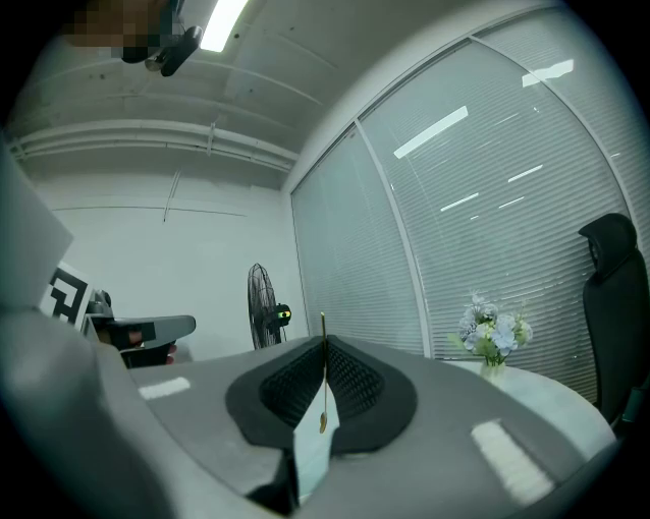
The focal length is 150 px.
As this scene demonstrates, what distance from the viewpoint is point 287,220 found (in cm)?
181.2

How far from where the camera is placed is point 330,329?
1.217m

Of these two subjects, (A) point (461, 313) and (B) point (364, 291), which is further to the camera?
(B) point (364, 291)

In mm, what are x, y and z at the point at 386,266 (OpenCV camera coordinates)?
(350, 38, 840)

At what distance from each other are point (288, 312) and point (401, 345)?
779mm

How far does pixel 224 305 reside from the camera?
1.272 m

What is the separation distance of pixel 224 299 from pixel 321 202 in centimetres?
128.2

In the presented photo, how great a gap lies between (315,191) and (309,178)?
8.93 inches

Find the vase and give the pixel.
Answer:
(493, 372)

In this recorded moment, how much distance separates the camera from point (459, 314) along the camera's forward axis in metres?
0.529

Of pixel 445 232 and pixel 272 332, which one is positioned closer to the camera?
pixel 445 232

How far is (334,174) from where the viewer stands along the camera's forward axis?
1.190m

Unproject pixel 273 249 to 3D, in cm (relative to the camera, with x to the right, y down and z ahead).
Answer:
(-59.4, -11.1, 172.8)

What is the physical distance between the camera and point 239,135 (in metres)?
1.211

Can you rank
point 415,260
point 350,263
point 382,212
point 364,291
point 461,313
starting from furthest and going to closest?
1. point 350,263
2. point 364,291
3. point 382,212
4. point 415,260
5. point 461,313

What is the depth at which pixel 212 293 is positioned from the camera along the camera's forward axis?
124.0 cm

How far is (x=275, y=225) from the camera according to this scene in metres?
1.838

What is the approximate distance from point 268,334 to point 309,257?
2.500ft
